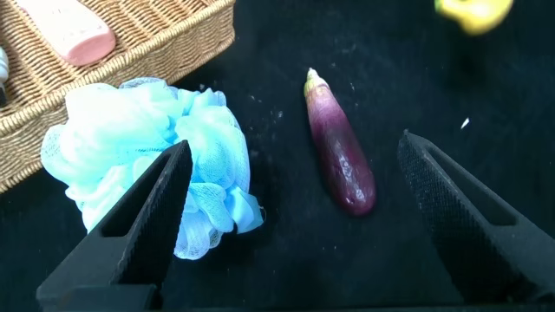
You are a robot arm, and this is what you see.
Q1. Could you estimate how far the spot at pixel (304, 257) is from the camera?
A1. 25.5 centimeters

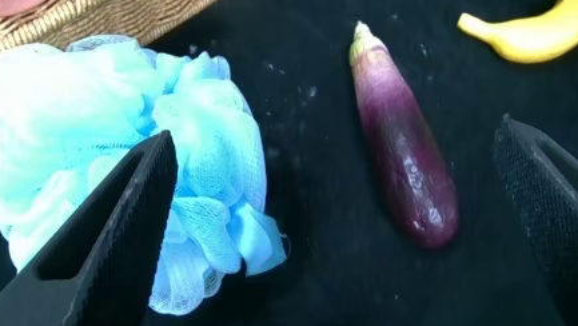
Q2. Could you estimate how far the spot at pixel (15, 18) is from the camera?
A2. 28.7 centimeters

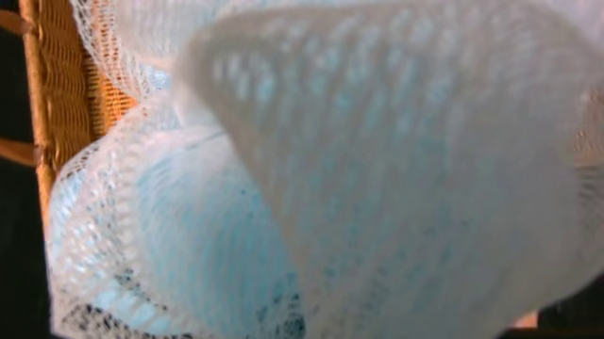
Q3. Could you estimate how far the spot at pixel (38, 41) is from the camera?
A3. 26.6 centimeters

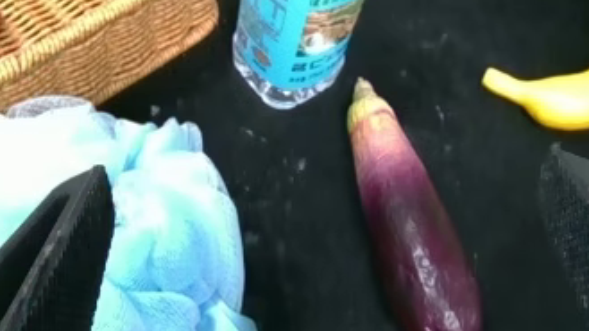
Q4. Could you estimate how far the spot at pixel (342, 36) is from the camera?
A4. 31.6 centimeters

